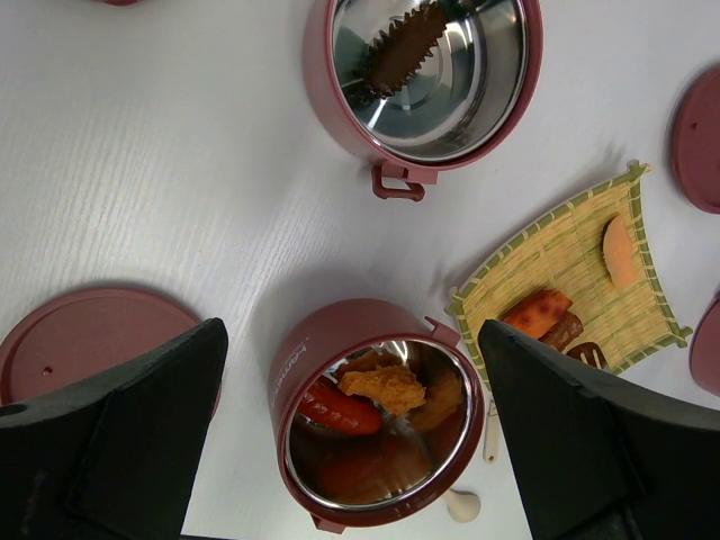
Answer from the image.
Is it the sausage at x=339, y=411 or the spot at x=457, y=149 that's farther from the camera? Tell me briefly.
Looks like the sausage at x=339, y=411.

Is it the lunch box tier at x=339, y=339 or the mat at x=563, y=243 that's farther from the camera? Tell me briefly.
Looks like the mat.

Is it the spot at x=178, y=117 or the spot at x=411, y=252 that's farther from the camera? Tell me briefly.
Looks like the spot at x=411, y=252.

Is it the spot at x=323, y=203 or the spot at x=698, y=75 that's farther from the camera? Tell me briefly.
Looks like the spot at x=698, y=75.

